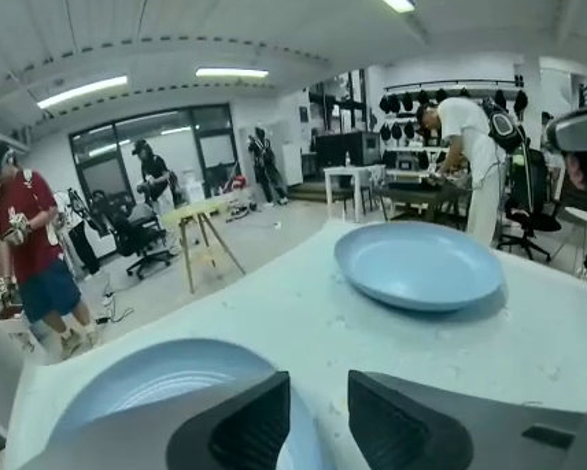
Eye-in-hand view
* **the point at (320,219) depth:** 3.35 metres
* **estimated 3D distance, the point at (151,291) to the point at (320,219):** 2.53 metres
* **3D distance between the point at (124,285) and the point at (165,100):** 3.87 metres
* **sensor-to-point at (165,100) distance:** 3.84 metres
